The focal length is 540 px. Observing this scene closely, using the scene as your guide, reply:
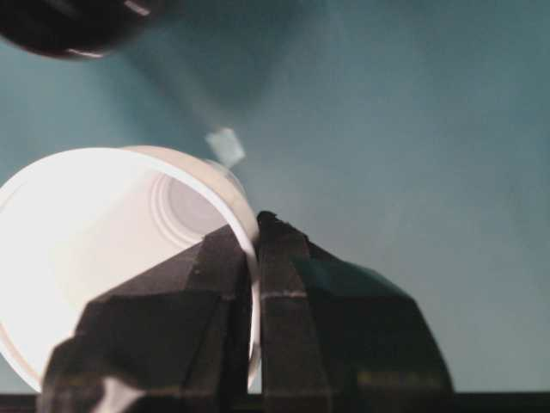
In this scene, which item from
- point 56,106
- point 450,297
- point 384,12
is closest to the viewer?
point 384,12

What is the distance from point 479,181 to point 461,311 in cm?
7.4

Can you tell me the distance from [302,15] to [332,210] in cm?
9.0

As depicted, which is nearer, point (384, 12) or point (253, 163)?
point (384, 12)

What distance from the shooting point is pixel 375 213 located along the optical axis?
26.0cm

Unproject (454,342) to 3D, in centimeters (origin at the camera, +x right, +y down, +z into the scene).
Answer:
(9.2, 6.0, 29.2)

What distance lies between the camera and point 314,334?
0.06m

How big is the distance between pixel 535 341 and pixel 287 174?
16.4cm

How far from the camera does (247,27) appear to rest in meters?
0.22

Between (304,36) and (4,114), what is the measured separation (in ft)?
0.47

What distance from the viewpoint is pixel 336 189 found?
25.5cm

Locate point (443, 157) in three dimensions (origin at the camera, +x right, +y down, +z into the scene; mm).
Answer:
(72, -34, 245)

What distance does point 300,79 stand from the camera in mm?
231

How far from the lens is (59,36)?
0.584ft

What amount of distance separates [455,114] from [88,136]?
0.547ft

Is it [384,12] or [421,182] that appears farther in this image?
[421,182]

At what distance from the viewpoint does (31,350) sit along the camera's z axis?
5.20 inches

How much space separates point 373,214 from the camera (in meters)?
0.26

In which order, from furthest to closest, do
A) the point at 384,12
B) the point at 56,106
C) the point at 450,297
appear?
the point at 450,297 → the point at 56,106 → the point at 384,12

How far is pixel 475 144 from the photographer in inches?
9.50

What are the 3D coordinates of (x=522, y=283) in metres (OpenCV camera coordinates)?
(0.120, 0.026, 0.272)

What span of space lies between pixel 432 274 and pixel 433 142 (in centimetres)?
7.0

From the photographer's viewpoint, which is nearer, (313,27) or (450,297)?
(313,27)
